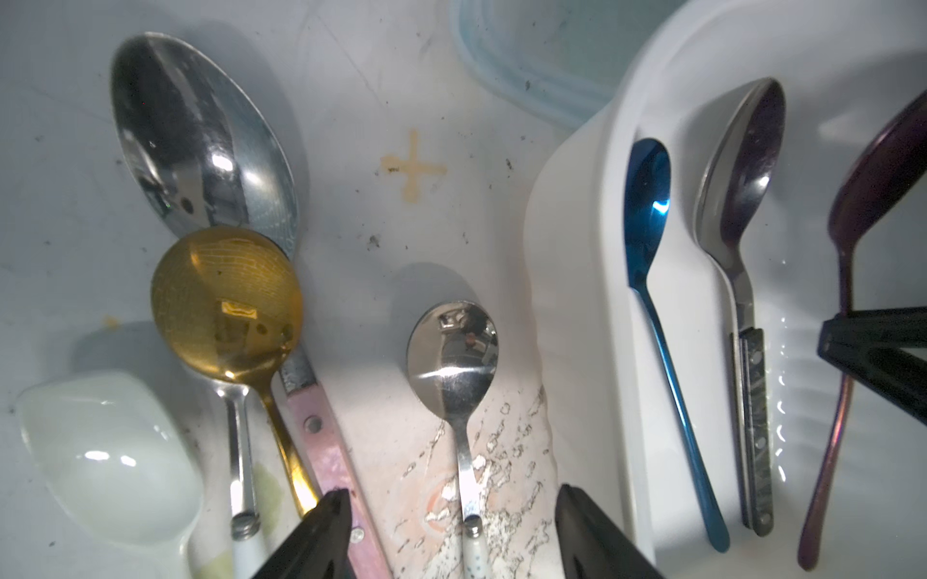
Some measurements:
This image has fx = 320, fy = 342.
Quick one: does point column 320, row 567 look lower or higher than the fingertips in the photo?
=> lower
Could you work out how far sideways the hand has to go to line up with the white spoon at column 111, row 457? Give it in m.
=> 0.105 m to the left
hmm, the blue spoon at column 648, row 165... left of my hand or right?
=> right
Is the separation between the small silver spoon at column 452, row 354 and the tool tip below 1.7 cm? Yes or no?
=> no
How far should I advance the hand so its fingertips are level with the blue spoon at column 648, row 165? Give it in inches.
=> ~2.9 in
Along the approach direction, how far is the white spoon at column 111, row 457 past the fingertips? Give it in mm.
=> ~6 mm
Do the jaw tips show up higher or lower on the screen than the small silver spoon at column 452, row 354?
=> lower
